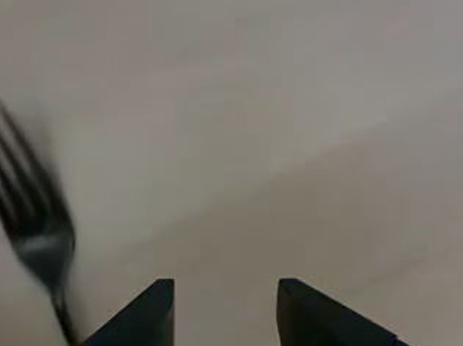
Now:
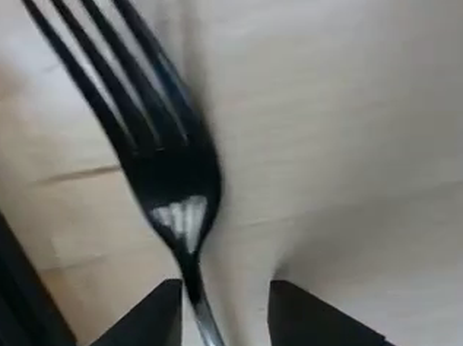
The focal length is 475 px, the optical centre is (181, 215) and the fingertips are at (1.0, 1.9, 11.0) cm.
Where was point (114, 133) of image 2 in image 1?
[2, 207]
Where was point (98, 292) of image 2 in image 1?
out of view
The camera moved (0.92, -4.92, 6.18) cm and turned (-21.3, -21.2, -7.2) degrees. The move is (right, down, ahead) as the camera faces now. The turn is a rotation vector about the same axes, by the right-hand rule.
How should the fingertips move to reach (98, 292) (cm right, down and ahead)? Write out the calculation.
In image 1: out of view, so can't triangulate
Depth by eye ≈ 13.3 cm
Right of the camera = (x - centre x) · depth / focal length = (98 - 181) · 13.3 / 475 = -2.3 cm
Down from the camera = (y - centre y) · depth / focal length = (292 - 215) · 13.3 / 475 = 2.2 cm
Offset = (right, down, depth) - fingertips = (-2.3, 2.2, 13.3) - (1.0, 1.9, 11.0) = (-3.3, 0.3, 2.3) cm
Would the fingertips close on that exact spot? no
